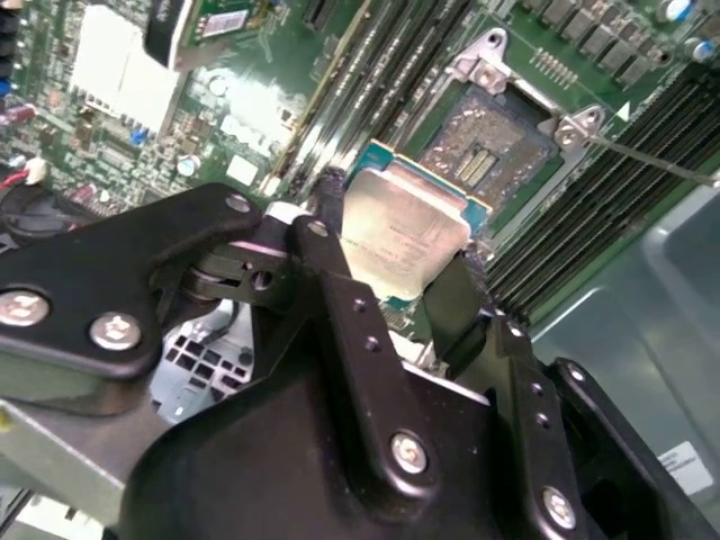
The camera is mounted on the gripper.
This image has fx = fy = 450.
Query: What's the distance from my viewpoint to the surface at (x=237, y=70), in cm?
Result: around 20.3 cm
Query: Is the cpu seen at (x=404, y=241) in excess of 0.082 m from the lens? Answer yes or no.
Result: yes
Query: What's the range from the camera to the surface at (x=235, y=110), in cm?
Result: around 21.3 cm
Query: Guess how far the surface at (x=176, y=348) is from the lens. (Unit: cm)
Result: around 29.7 cm
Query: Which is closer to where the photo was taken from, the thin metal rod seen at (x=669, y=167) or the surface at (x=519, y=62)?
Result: the thin metal rod seen at (x=669, y=167)
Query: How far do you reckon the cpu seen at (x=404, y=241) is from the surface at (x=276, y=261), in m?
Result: around 0.056 m
